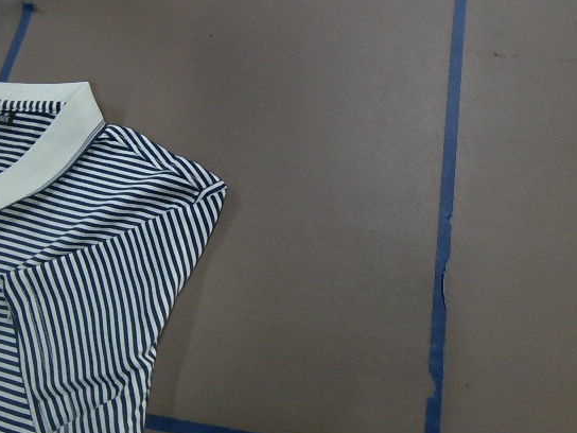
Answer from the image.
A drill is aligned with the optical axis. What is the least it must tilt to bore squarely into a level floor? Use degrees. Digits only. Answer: 18
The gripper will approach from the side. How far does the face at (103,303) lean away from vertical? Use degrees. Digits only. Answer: 81
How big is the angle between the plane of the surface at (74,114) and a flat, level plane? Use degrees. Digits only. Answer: 18
